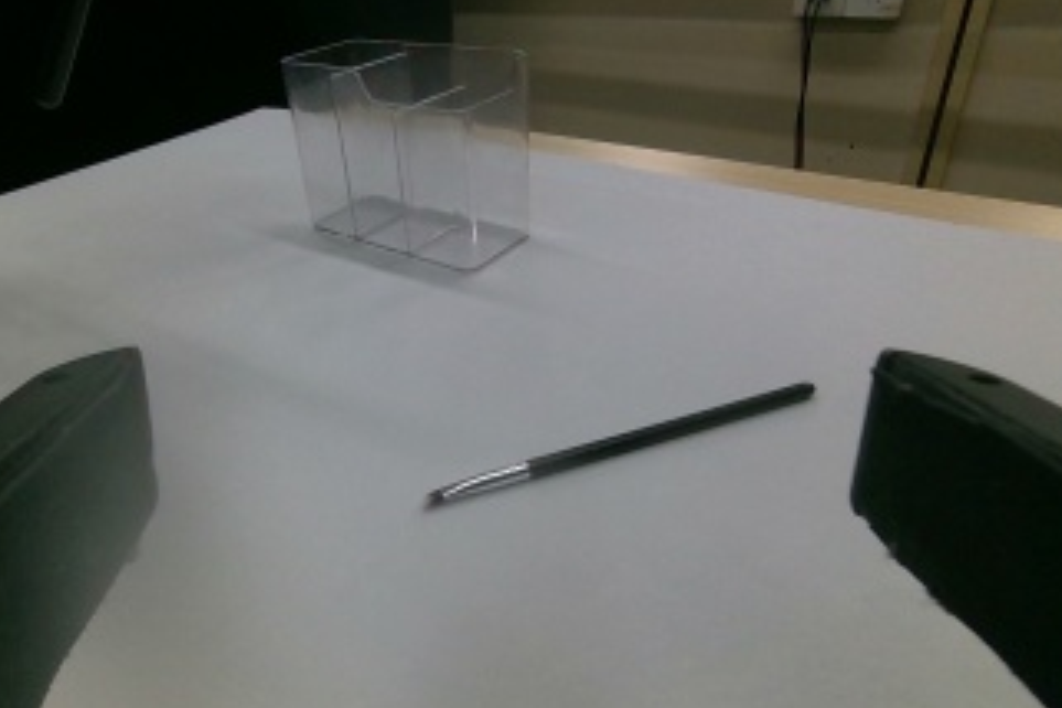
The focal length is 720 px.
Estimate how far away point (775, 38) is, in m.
1.360
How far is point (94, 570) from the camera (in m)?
0.074
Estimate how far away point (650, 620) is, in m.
0.193
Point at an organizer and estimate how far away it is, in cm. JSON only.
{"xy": [408, 110], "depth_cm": 34.4}
